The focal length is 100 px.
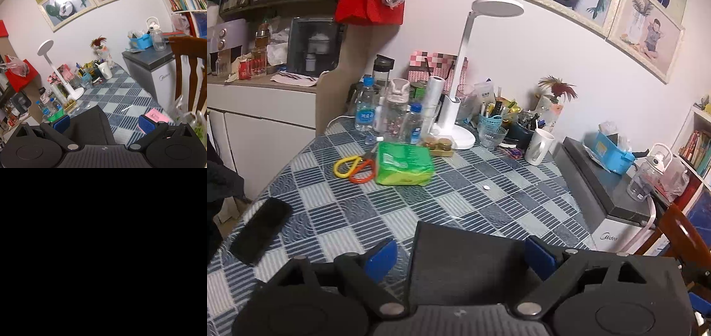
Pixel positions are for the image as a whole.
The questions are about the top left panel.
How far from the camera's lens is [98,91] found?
2.539 feet

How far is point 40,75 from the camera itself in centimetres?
107.7

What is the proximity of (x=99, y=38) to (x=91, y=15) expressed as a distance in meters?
0.296

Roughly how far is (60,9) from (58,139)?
1193 millimetres

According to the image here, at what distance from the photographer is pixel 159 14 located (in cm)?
96.3

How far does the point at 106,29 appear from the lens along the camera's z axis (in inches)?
39.22

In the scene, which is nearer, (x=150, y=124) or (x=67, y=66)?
(x=150, y=124)

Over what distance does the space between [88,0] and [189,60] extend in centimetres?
104.4

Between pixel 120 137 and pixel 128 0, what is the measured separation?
4.104 feet

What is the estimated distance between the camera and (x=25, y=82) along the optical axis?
2.588ft

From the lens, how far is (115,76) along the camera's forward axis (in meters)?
0.837

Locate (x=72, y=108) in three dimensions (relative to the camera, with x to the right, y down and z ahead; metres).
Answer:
(-0.228, 0.179, 0.745)

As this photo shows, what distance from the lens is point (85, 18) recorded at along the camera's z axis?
0.921 m

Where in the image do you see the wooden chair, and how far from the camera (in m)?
(193, 63), 0.382 m

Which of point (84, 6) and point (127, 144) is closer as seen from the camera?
point (127, 144)

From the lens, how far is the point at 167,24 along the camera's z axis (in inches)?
40.06

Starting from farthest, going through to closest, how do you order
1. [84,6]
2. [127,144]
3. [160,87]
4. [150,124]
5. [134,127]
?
[84,6] → [160,87] → [134,127] → [127,144] → [150,124]

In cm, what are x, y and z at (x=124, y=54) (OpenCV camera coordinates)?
(20.8, -29.1, 102.2)
